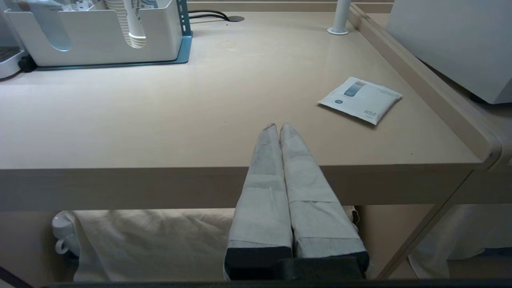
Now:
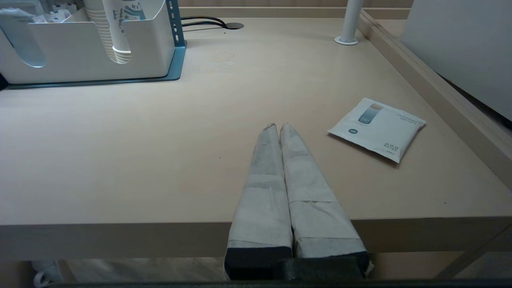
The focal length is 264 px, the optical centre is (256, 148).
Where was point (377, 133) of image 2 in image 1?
[359, 103]
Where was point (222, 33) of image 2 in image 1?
[224, 25]
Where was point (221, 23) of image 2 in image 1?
[223, 16]
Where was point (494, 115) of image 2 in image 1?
[462, 90]
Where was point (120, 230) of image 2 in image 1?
[143, 175]
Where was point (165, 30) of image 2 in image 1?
[175, 20]
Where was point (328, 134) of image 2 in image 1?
[317, 104]
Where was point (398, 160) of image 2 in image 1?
[375, 122]
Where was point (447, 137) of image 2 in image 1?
[420, 106]
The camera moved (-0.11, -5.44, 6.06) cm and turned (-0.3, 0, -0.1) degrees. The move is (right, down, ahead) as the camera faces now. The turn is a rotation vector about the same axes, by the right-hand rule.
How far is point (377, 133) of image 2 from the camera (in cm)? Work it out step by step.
Same point in image 1: (359, 103)
Lens distortion: small
Without the rotation = (359, 103) rotated by (0.3, 0, 0.1) degrees = (359, 102)
Shift in y = 102 - 133 = -31 px
Pixels from centre = 102 - 148 = -46 px
Depth = (focal length * move down - pixels from centre * move ahead) / shift = (264 * (-5.44) - (-46) * 6.06) / (-31) = (-1436.16 - (-278.76)) / (-31) = -1157.4 / (-31) = 37.3 cm
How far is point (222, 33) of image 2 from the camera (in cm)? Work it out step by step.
Same point in image 1: (224, 25)
Lens distortion: small
Without the rotation = (224, 25) rotated by (0.3, 0, 0.1) degrees = (224, 23)
Shift in y = 23 - 33 = -10 px
Pixels from centre = 23 - 148 = -125 px
Depth = (focal length * move down - pixels from centre * move ahead) / shift = (264 * (-5.44) - (-125) * 6.06) / (-10) = (-1436.16 - (-757.5)) / (-10) = -678.66 / (-10) = 67.9 cm
